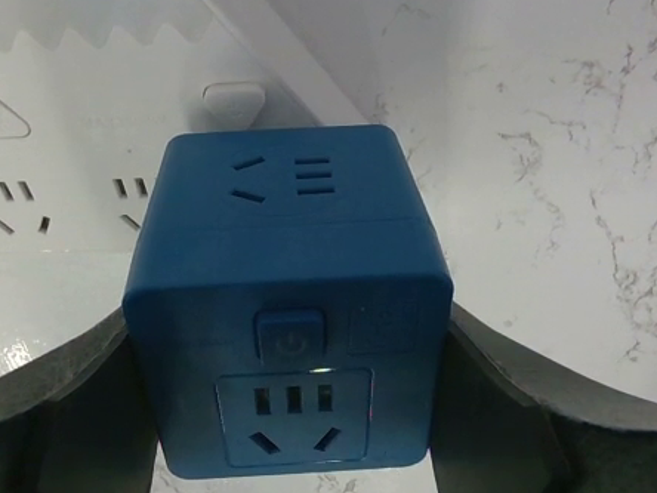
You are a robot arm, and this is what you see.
what's the real distance the blue plastic cube plug at pixel column 290, row 305 to the flat white plastic power strip at pixel column 52, row 142
Use cm. Roughly is fine.
=> 10 cm
The blue plastic cube plug: how wide in cm? Roughly is fine.
=> 6 cm
What's the depth to the blue plastic cube plug in cm? Roughly is fine.
=> 10 cm
